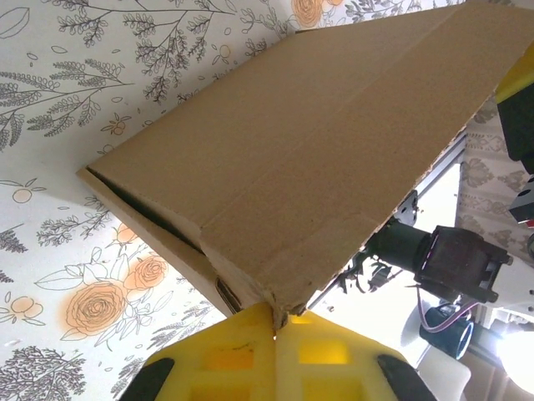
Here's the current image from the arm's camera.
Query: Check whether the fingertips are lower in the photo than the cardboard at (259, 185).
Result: Yes.
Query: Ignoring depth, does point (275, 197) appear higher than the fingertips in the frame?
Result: Yes.
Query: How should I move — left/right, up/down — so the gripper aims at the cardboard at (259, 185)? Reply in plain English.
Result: Centering the claw on the cardboard means moving it 0.6 cm to the left and 2.9 cm up.
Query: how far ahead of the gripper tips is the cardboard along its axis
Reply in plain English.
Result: The cardboard lies ahead of the gripper tips, along the gripper axis, by 3.1 cm.
